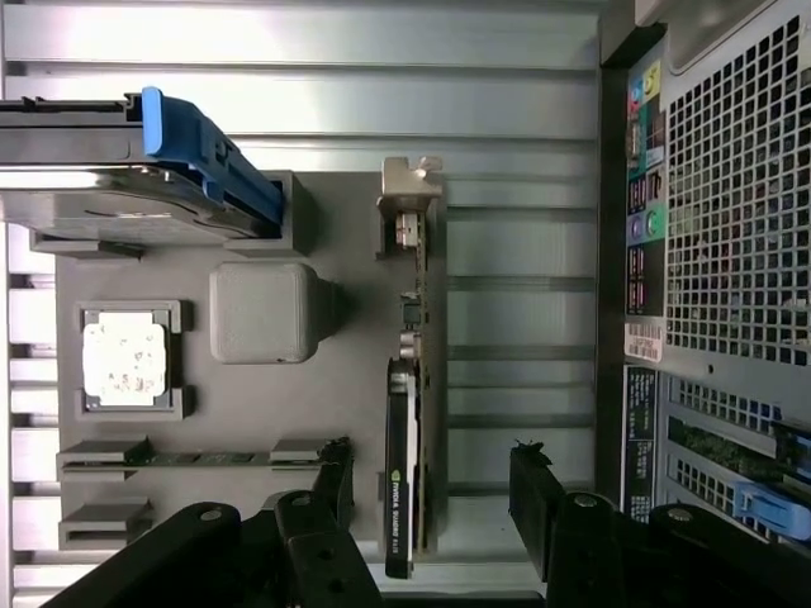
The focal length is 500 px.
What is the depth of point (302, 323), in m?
0.140
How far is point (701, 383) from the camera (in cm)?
20.5
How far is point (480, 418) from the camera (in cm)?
28.7
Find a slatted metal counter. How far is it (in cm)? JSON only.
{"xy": [508, 101], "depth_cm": 28.2}
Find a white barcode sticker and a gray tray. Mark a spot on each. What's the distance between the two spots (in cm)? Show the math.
White barcode sticker: pixel (641, 338), depth ~ 25.3 cm
Gray tray: pixel (349, 405), depth ~ 28.1 cm
Gap in the image plane ~ 15.7 cm
Depth gap = 28.1 - 25.3 = 2.8 cm
Straight-line distance = sqrt(gap in the image plane**2 + depth gap**2) = sqrt(15.7**2 + 2.8**2) = 15.9 cm
